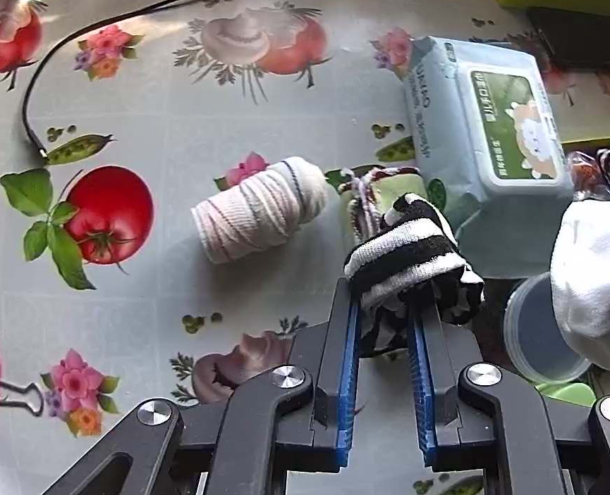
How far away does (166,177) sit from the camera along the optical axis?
282 millimetres

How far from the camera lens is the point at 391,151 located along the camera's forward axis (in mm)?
303

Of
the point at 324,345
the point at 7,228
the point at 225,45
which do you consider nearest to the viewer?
the point at 324,345

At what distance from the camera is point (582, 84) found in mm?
343

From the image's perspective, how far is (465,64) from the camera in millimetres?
256

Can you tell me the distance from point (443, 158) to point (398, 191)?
0.037 metres

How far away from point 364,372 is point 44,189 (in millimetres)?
252

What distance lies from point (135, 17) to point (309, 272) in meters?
0.252

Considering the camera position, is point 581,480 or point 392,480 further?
point 392,480

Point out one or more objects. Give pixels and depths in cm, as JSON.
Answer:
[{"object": "round lid", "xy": [537, 336], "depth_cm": 22.2}, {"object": "striped sock", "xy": [414, 262], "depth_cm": 10.1}, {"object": "rolled sock", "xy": [259, 210], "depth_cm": 24.1}]

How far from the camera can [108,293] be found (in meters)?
0.262

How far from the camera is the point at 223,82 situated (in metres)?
0.301

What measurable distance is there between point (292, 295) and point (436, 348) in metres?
0.190

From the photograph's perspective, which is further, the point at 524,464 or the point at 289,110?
the point at 289,110

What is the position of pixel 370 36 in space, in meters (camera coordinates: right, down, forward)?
(0.051, -0.174, 0.325)

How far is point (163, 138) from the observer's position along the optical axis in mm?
287

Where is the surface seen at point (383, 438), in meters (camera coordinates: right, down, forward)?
(0.046, 0.125, 0.259)

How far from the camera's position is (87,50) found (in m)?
0.295
